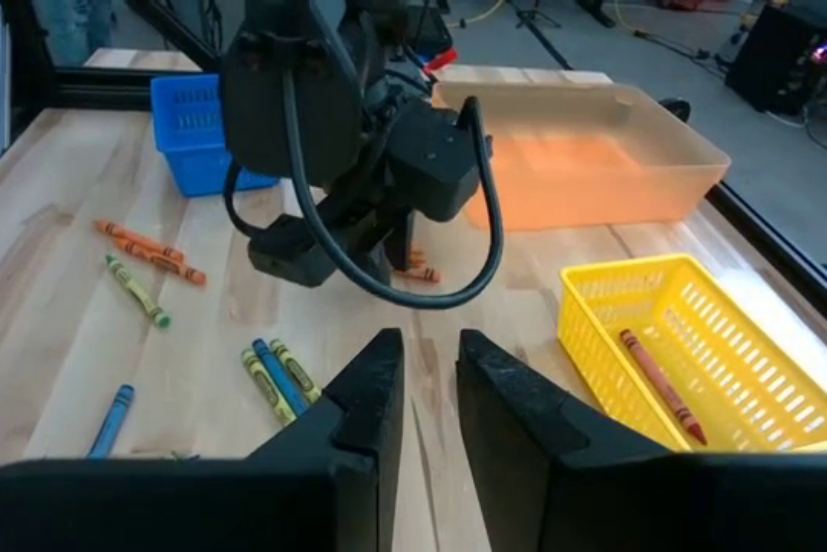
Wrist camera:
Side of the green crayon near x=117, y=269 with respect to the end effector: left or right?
left

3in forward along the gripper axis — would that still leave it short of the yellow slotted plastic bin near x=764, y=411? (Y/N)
Y

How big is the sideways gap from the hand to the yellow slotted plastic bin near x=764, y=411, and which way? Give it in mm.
right by 225mm

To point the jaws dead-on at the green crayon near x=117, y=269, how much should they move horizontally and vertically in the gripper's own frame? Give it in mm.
left by 218mm, down by 73mm

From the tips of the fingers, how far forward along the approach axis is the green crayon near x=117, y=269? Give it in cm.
approximately 25.6cm

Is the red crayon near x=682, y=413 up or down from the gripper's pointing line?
down

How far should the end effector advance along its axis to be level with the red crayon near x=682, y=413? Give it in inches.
approximately 6.8in

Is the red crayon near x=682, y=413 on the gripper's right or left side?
right

